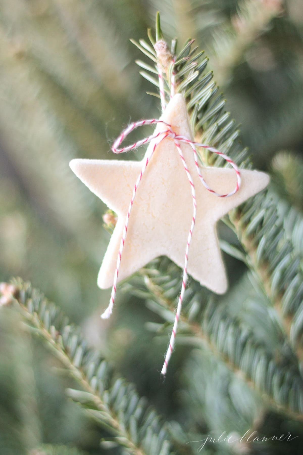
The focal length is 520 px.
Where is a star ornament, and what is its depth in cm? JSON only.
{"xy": [166, 205], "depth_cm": 20.3}
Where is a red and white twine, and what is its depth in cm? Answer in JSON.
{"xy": [147, 161], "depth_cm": 19.8}
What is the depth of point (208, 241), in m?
0.207
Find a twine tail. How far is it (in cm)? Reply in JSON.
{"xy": [186, 261], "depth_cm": 20.2}
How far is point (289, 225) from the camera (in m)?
0.249
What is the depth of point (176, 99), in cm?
19.0
